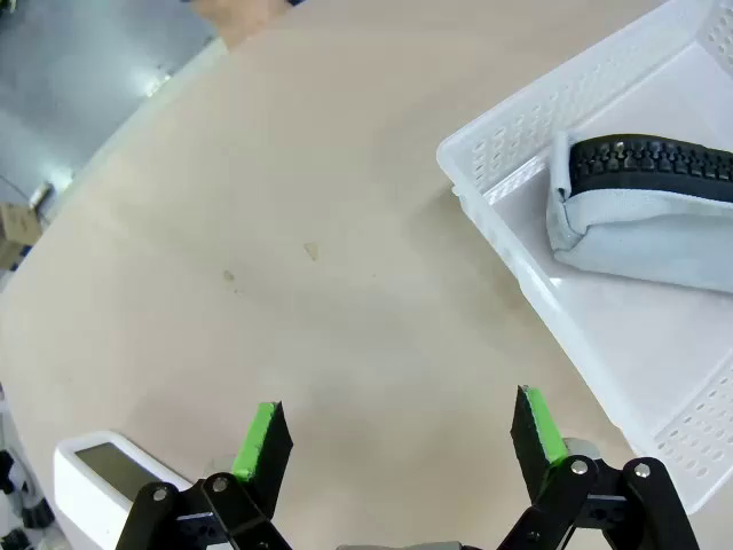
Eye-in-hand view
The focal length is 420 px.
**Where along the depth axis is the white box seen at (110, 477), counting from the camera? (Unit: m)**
0.216 meters

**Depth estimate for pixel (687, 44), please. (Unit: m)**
0.222 meters

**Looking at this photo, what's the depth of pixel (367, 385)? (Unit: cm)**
24.6 centimeters

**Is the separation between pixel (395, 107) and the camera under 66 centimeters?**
yes

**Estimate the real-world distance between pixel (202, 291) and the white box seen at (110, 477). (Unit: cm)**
14.6 centimeters

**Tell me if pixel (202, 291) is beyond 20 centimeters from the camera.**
yes

